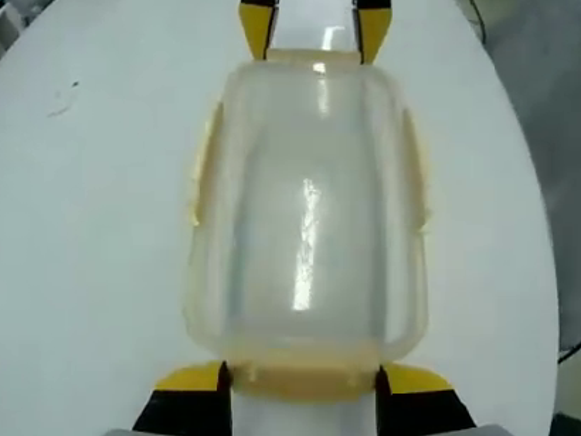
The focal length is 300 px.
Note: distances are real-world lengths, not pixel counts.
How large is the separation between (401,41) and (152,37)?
1.141 ft

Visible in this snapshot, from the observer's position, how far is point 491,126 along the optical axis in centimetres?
26.0

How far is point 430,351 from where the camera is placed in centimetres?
18.8

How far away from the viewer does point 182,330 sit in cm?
20.4

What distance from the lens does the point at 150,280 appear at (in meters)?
0.219

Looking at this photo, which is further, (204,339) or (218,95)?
(218,95)

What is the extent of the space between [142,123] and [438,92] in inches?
12.58

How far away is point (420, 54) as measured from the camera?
30.4 cm

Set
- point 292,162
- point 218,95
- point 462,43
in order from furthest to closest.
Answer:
point 462,43, point 218,95, point 292,162

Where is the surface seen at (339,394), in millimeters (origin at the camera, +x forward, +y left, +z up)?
(107, -20, -72)

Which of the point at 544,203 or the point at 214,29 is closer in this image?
the point at 544,203

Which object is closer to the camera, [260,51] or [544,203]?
[260,51]

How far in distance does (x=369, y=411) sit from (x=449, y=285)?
0.371ft

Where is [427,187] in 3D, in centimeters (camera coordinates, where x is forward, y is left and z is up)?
(23.7, -11.6, 2.6)

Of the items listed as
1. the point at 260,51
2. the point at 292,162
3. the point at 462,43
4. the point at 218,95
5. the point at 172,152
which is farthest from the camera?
the point at 462,43

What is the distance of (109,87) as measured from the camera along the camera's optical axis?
12.37 inches

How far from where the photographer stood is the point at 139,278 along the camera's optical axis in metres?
0.221

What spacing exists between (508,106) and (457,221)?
0.188 m

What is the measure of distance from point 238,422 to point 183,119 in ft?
0.899

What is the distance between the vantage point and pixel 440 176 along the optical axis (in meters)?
0.241

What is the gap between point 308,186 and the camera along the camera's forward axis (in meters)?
0.211

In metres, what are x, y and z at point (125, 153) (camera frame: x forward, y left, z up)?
(0.268, 0.168, 0.066)
